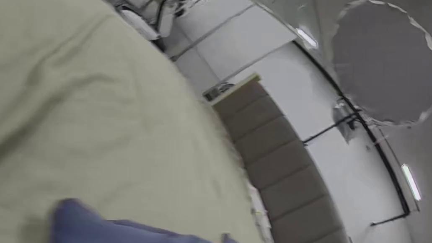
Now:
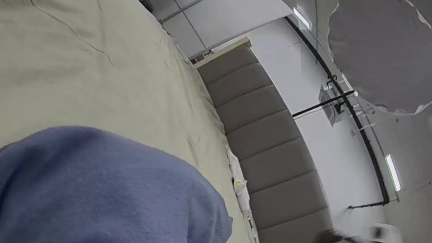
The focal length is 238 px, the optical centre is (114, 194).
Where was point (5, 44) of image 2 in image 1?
[88, 122]
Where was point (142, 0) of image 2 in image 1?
[155, 40]
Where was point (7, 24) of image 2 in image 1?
[83, 104]
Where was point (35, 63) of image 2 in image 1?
[108, 136]
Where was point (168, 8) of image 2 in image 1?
[180, 44]
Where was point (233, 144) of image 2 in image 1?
[252, 175]
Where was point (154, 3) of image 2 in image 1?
[167, 42]
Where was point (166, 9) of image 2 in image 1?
[178, 45]
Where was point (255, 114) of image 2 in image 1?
[270, 145]
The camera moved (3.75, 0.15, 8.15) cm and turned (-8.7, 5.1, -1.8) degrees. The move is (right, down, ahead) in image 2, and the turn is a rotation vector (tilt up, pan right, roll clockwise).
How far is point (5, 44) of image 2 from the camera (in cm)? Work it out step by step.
In image 1: (88, 122)
Lens distortion: too large to triangulate
Estimated depth ≈ 14.7 cm
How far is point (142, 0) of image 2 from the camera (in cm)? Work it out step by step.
In image 1: (155, 40)
Lens distortion: too large to triangulate
Estimated depth ≈ 192.5 cm
